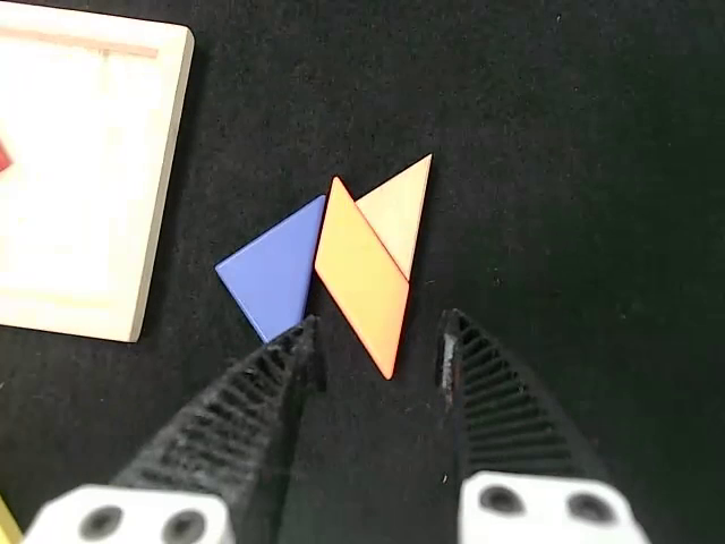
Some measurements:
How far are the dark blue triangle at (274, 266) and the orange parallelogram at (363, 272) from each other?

3.2 cm or so.

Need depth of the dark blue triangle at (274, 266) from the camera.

18.4 cm, roughly.

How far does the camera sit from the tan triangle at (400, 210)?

It's about 18.8 cm away.

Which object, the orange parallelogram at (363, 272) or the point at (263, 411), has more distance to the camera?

That would be the orange parallelogram at (363, 272).

